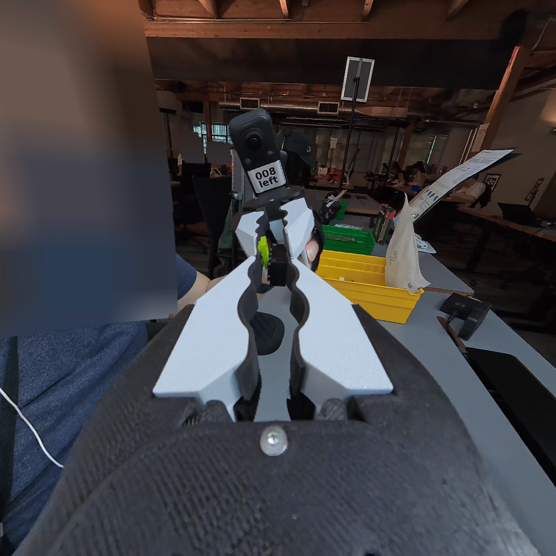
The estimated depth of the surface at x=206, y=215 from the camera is 4.5 ft.
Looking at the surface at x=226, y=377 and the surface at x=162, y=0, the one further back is the surface at x=162, y=0.
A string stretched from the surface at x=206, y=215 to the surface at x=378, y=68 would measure 15.3 ft.
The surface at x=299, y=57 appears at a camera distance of 13.5 ft.
